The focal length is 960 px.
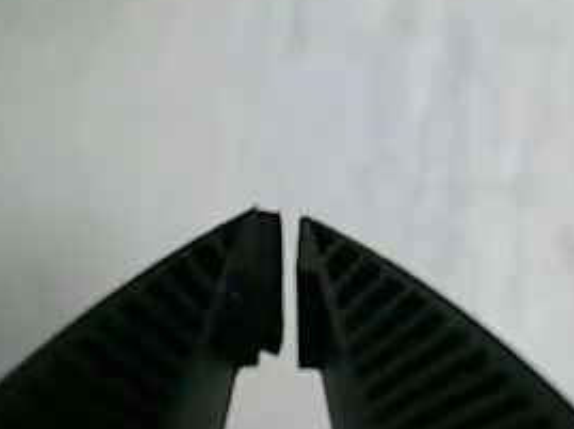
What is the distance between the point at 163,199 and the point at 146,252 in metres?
0.013

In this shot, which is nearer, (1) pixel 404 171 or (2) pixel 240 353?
(2) pixel 240 353

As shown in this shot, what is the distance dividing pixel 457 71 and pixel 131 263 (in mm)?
81

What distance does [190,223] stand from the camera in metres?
0.205

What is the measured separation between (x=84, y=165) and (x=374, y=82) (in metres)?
0.064

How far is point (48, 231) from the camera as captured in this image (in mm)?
211

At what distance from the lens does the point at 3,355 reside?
0.729ft

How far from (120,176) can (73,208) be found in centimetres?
1.3

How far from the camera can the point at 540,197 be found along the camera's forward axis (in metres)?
0.191

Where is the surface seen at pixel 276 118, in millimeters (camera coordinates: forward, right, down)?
(195, -2, -19)

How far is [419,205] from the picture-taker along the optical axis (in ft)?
0.641

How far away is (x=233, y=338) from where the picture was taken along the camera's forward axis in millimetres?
119

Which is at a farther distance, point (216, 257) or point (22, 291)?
point (22, 291)

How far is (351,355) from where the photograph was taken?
0.106 metres

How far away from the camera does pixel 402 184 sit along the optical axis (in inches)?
7.66

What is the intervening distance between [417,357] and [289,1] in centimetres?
10.1

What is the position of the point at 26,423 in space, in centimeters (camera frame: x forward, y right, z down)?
(9.5, -2.4, 1.9)

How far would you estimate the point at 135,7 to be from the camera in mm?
192

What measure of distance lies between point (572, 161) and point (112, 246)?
9.7 cm

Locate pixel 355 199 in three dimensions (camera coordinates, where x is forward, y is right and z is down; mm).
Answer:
(197, 14, -3)

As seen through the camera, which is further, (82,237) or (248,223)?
(82,237)
